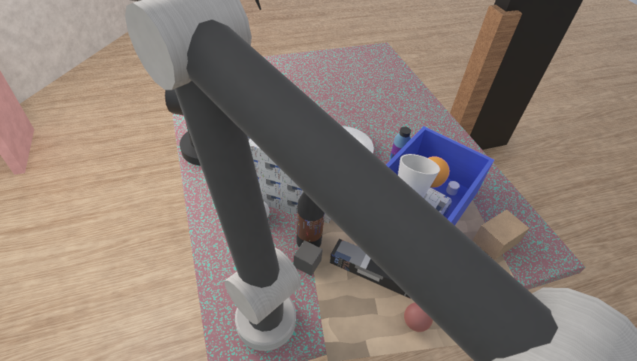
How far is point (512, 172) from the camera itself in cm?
248.2

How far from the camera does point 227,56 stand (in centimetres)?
39.0

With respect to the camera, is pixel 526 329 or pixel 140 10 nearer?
pixel 526 329

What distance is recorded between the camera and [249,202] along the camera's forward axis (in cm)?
55.8

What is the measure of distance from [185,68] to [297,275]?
409 mm

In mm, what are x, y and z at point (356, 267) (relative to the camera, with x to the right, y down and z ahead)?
(83, 189, 880)

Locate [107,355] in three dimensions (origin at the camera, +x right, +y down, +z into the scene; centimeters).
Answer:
(-84.0, 69.7, 161.0)

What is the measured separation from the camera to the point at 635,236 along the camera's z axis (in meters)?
2.191

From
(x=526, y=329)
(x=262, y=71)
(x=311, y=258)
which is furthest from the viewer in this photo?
(x=311, y=258)

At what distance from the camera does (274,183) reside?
3.115 feet

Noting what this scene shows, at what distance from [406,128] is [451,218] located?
1.041 feet

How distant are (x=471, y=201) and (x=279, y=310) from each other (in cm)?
60.8

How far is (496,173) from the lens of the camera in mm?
1156

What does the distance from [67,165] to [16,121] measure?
361 millimetres

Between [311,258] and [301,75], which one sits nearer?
[311,258]

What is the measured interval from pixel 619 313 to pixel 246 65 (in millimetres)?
365

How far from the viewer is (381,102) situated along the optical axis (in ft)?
4.465

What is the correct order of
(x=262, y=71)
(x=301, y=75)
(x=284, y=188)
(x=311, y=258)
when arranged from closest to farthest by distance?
1. (x=262, y=71)
2. (x=311, y=258)
3. (x=284, y=188)
4. (x=301, y=75)

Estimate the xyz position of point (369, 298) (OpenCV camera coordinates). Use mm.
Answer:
(110, 253, 863)

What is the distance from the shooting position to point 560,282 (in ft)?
6.446

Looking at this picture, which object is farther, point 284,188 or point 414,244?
point 284,188

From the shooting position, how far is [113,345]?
1.637 metres

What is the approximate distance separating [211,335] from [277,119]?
0.584m
